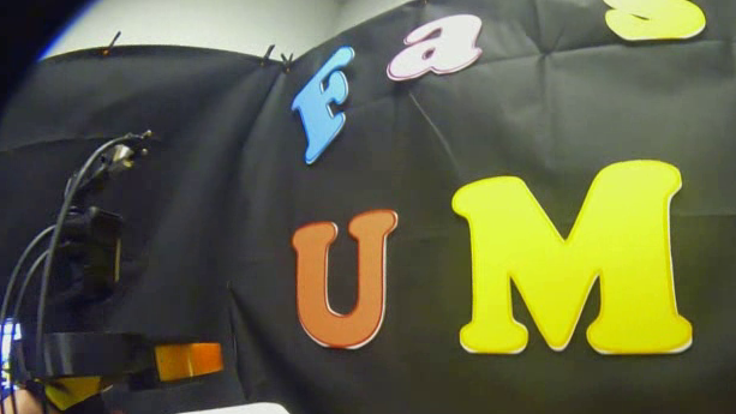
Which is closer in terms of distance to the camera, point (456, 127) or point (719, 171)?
point (719, 171)

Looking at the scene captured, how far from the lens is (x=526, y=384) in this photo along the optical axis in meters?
0.454

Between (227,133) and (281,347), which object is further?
(227,133)

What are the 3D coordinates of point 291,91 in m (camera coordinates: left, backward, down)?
(0.238, -1.021, -0.364)

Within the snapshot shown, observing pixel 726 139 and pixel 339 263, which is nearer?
pixel 726 139

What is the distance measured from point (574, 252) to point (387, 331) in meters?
0.352

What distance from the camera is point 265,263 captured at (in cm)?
85.0

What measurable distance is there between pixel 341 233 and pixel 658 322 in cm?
57.6

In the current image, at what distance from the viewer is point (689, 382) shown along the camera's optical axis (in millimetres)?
302

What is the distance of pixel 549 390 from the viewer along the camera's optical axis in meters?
0.430

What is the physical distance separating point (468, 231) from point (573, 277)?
0.182 metres

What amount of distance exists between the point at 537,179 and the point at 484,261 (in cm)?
15.8

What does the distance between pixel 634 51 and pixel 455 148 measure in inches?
14.34

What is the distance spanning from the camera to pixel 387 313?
64.0 cm

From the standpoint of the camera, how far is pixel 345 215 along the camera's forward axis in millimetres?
758

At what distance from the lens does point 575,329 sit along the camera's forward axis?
1.388 ft

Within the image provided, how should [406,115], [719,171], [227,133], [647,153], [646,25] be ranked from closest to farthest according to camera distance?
[719,171]
[647,153]
[646,25]
[406,115]
[227,133]

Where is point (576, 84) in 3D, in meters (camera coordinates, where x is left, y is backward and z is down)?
(-0.304, -0.537, -0.246)

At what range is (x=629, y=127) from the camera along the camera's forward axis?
1.493ft

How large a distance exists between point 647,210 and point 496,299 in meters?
0.257

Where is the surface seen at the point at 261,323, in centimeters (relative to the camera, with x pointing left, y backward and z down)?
(25.8, -82.4, 27.0)

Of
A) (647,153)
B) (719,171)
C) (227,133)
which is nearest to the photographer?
(719,171)

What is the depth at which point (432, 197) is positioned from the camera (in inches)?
25.23
